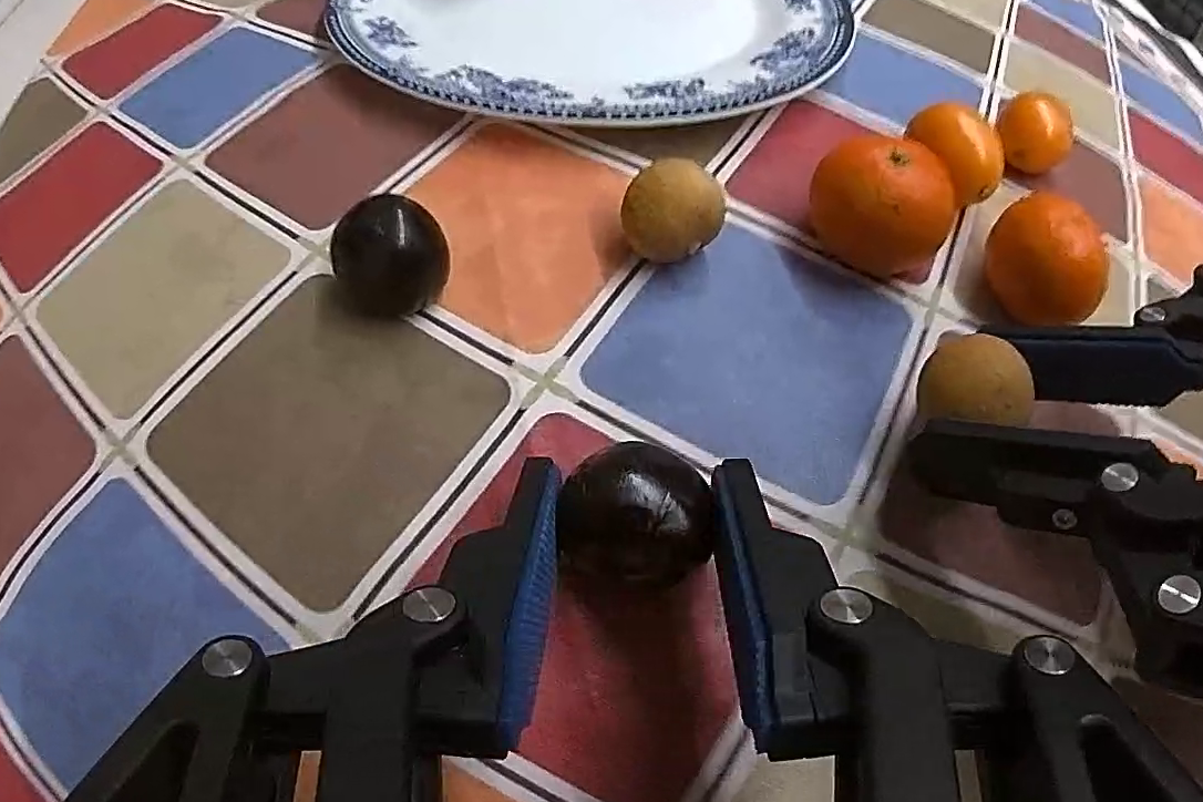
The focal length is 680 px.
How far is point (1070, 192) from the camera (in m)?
0.226
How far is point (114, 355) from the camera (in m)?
0.143
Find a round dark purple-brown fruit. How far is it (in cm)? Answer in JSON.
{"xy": [388, 246], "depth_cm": 14.8}
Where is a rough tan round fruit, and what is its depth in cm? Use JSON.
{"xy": [671, 211], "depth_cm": 16.5}
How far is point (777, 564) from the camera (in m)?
0.091
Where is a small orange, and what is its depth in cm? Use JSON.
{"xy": [1046, 260], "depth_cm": 16.0}
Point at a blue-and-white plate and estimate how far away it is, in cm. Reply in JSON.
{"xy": [585, 31], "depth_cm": 24.5}
